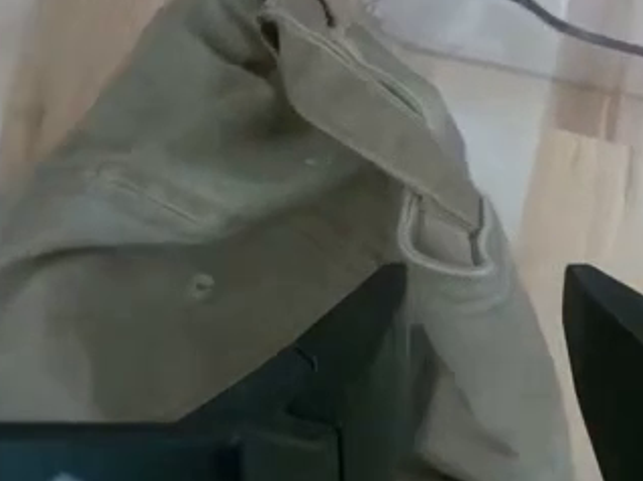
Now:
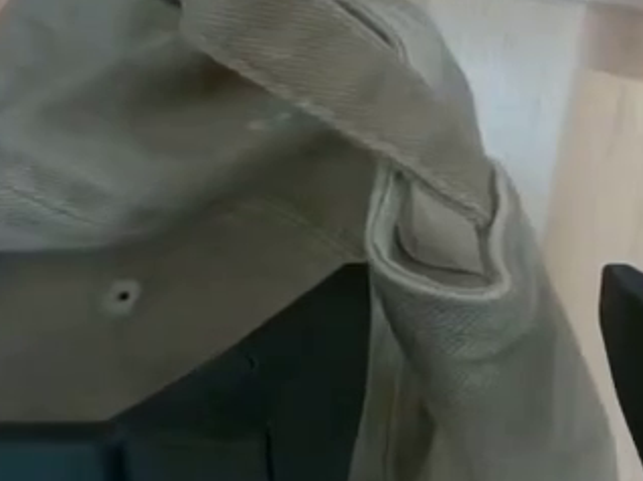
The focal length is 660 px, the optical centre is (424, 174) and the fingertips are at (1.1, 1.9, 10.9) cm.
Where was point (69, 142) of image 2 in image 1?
[188, 168]
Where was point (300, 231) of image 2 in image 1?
[330, 242]
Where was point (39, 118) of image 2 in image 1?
[166, 150]
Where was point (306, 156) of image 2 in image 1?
[343, 185]
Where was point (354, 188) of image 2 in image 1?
[373, 213]
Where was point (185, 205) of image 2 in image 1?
[265, 214]
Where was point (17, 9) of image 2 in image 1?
[135, 68]
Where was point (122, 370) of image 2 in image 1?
[227, 339]
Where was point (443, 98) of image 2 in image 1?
[448, 149]
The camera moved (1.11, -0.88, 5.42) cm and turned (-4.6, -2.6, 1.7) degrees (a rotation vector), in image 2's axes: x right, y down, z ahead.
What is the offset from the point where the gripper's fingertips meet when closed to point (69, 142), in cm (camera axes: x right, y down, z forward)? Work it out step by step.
In image 1: (188, 168)
Lens distortion: small
Corrected for the turn = (188, 168) rotated by (4.6, 2.6, -1.7) degrees = (220, 122)
Parallax in x = 220 - 69 = 151 px
Pixels from centre = 220 - 424 = -204 px
Depth = (focal length * move right - pixels from centre * move ahead) / parallax = (660 * 1.11 - (-204) * 5.42) / 151 = (732.6 - (-1105.68)) / 151 = 1838.28 / 151 = 12.2 cm
Right of the camera = (x - centre x) * depth / focal length = (69 - 424) * 12.2 / 660 = -6.6 cm
Down from the camera = (y - centre y) * depth / focal length = (142 - 174) * 12.2 / 660 = -0.6 cm
Offset = (right, down, depth) - fingertips = (-6.6, -0.6, 12.2) - (1.1, 1.9, 10.9) = (-7.7, -2.5, 1.3) cm
Between the fingers? no
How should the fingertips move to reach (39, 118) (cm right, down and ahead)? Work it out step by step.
In image 1: (166, 150)
Lens distortion: small
Corrected for the turn = (166, 150) rotated by (4.6, 2.6, -1.7) degrees = (197, 105)
Parallax in x = 197 - 39 = 158 px
Pixels from centre = 197 - 424 = -227 px
Depth = (focal length * move right - pixels from centre * move ahead) / parallax = (660 * 1.11 - (-227) * 5.42) / 158 = (732.6 - (-1230.34)) / 158 = 1962.94 / 158 = 12.4 cm
Right of the camera = (x - centre x) * depth / focal length = (39 - 424) * 12.4 / 660 = -7.2 cm
Down from the camera = (y - centre y) * depth / focal length = (118 - 174) * 12.4 / 660 = -1.1 cm
Offset = (right, down, depth) - fingertips = (-7.2, -1.1, 12.4) - (1.1, 1.9, 10.9) = (-8.3, -3.0, 1.5) cm
Between the fingers? no
